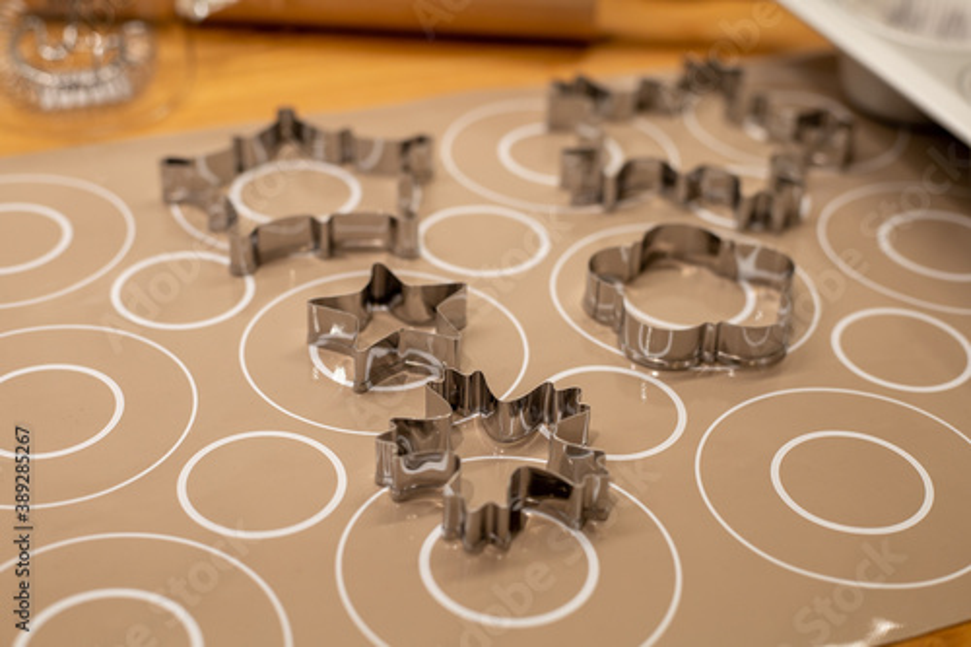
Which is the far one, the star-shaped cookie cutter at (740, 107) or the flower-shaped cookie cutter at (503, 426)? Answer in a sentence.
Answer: It would be the star-shaped cookie cutter.
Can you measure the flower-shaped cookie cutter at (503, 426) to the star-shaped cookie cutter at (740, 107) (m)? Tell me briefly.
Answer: Close to 0.15 metres.
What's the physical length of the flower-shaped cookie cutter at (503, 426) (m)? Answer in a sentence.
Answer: It comes to about 0.05 metres.
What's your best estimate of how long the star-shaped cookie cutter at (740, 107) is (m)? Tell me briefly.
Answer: Around 0.08 metres long.
